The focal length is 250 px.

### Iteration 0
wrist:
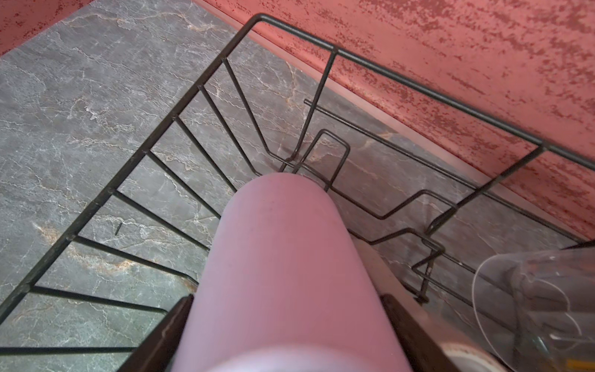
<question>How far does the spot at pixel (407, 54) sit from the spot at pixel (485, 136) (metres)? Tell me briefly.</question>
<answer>Straight line: 0.116 meters.</answer>
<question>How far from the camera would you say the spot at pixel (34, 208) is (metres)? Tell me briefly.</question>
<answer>It's about 0.225 meters away.</answer>
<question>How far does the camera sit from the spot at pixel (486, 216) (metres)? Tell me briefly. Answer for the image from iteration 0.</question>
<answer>I'd say 0.270 meters.</answer>

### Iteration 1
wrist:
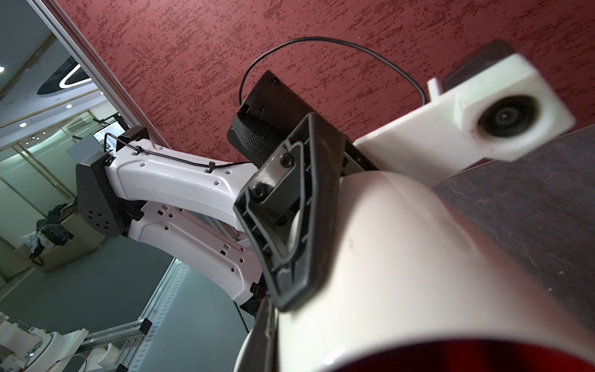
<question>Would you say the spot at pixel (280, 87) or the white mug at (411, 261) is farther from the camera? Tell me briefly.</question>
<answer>I'd go with the spot at pixel (280, 87).</answer>
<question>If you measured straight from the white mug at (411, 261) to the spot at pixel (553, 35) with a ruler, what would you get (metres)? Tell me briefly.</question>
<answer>About 0.652 meters apart.</answer>
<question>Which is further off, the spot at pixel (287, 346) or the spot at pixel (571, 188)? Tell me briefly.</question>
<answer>That's the spot at pixel (571, 188).</answer>
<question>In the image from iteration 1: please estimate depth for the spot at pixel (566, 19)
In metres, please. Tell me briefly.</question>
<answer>Somewhere near 0.454 meters.</answer>
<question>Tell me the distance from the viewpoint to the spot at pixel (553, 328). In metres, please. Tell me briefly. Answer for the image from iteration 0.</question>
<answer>I'd estimate 0.164 meters.</answer>
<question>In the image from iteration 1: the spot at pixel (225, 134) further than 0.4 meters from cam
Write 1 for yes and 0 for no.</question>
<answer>1</answer>
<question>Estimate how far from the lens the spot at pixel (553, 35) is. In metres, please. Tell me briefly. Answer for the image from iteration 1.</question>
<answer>Roughly 0.467 meters.</answer>
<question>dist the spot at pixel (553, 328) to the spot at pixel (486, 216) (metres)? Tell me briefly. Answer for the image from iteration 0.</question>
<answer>Best guess: 0.124 meters.</answer>
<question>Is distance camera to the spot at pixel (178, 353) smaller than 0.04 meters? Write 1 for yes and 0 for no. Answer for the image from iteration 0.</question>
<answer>0</answer>
